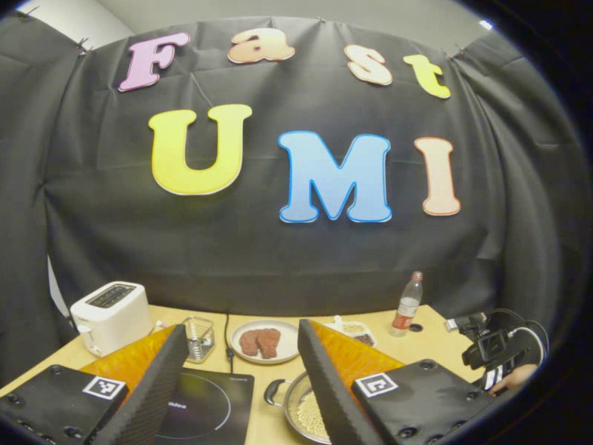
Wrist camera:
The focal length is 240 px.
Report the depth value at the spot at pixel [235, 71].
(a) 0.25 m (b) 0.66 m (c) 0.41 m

(b)

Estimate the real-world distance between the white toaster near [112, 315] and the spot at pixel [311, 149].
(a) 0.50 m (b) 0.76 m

(b)

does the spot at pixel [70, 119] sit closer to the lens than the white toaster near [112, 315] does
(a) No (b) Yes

(a)

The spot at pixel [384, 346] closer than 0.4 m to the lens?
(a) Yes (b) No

(b)

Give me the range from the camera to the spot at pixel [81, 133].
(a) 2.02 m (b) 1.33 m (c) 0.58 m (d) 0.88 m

(c)

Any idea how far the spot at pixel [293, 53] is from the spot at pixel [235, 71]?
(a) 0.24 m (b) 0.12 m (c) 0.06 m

(a)

